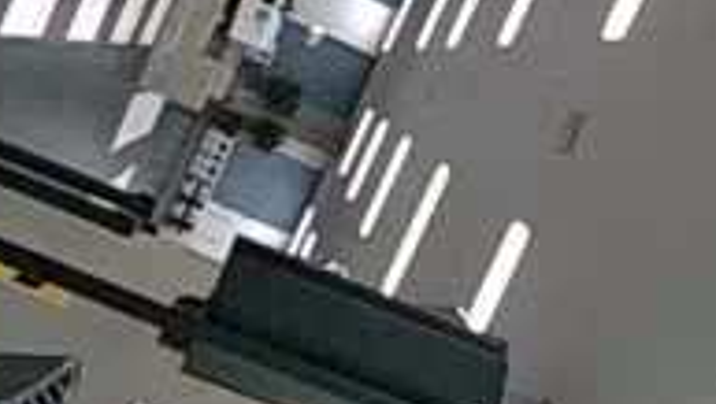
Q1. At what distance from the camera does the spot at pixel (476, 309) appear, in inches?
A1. 182.4 inches

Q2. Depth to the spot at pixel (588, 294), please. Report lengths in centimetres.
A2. 347.1 centimetres

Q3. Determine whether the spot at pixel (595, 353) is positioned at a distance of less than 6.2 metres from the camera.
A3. yes

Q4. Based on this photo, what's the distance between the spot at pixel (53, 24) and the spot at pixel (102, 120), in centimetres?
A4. 191.9 centimetres

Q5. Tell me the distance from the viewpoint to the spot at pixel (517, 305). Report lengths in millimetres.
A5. 4155 millimetres

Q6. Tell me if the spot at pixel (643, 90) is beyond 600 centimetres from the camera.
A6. no

